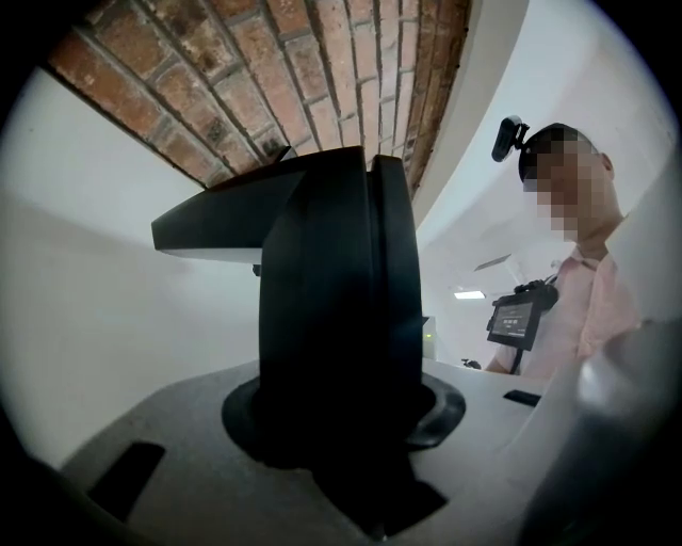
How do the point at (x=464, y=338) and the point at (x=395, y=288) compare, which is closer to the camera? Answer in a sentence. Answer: That would be the point at (x=395, y=288).
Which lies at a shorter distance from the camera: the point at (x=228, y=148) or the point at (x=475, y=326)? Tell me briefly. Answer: the point at (x=228, y=148)
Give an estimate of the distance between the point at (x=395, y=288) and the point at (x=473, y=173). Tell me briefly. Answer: Close to 99 cm.
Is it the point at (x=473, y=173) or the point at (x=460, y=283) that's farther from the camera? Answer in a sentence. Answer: The point at (x=460, y=283) is further.
